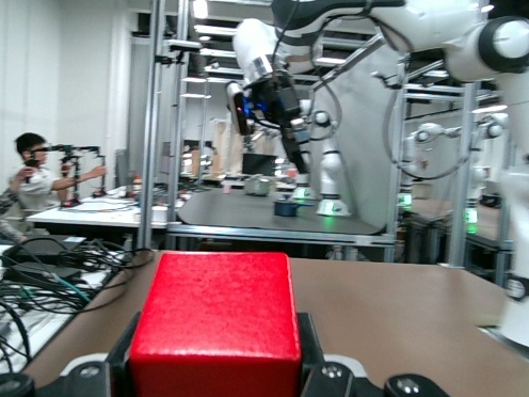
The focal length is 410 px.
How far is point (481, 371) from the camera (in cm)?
77.3
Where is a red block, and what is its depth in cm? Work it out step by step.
Location: (217, 348)
Endpoints: (132, 340), (299, 340)
Span in the image = 299 - 132 = 167 px
Physical span ≈ 5.0 cm
Distance = focal length · physical span / span in the image = 410 · 5.0 / 167 = 12.3 cm
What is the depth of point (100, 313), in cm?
95.0
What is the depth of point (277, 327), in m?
0.130
